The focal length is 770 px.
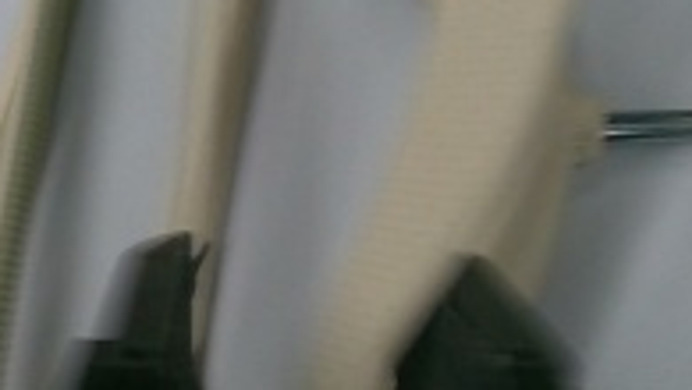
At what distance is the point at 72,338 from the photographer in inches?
6.00

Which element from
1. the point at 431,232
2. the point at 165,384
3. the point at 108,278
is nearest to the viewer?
the point at 165,384

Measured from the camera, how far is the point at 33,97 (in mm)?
180

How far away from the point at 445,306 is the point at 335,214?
6.5 cm

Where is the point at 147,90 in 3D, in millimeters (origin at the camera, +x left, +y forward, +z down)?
(47, 178, -25)

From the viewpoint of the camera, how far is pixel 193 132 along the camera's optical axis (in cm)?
16.8

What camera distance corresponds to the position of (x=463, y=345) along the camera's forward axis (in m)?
0.08

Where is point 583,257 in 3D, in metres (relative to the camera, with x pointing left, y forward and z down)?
(-0.039, 0.136, 0.011)

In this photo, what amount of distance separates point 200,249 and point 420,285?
71 mm

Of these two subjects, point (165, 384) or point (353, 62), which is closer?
point (165, 384)

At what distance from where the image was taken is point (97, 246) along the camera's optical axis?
6.37 inches

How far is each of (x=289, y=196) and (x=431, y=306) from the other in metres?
0.07

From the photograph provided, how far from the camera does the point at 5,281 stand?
0.16 m

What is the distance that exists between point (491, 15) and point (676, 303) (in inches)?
2.30

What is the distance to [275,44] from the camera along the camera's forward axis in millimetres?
174

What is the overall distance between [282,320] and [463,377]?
68 mm

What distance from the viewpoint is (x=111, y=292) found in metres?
0.15

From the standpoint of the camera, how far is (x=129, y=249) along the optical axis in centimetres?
15.9

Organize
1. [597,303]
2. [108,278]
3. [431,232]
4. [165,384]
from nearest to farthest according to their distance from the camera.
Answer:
1. [165,384]
2. [431,232]
3. [597,303]
4. [108,278]

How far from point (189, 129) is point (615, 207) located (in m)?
0.09

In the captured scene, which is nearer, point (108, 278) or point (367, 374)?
point (367, 374)

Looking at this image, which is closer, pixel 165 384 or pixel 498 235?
pixel 165 384

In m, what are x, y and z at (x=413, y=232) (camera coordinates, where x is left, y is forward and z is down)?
(-0.008, 0.095, 0.005)
